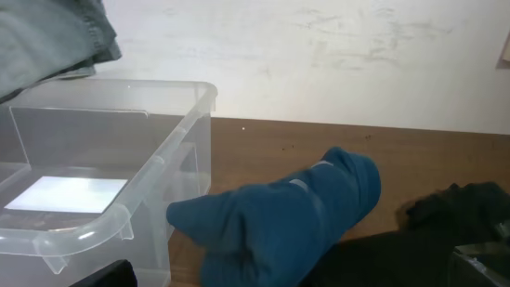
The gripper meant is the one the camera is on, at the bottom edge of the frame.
side offset from the fingertips to the container at pixel x=98, y=143: Left: 259 mm.
gripper advance to level with the container at pixel x=98, y=143: 329 mm.
